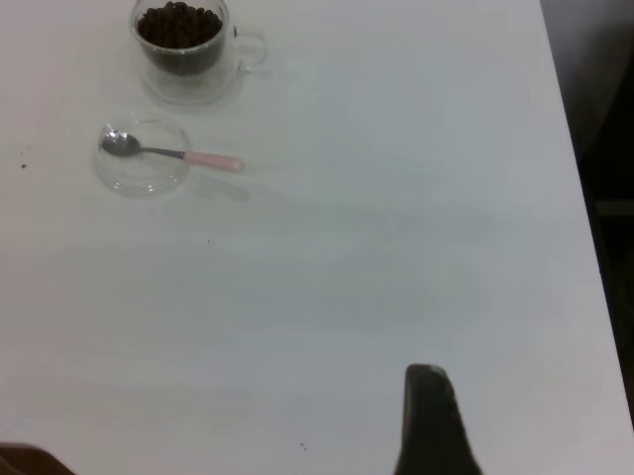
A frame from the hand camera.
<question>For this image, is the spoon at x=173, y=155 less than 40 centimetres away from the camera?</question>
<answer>No</answer>
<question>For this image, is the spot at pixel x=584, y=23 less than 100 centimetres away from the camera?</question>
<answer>Yes</answer>
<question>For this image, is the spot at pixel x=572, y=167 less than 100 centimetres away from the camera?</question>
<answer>Yes</answer>
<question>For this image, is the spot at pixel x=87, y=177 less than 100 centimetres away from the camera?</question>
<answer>Yes</answer>
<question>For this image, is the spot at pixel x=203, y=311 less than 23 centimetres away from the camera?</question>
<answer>No</answer>
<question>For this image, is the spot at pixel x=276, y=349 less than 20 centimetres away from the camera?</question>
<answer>No</answer>
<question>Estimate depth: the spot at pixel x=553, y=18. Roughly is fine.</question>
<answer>Around 81 centimetres</answer>
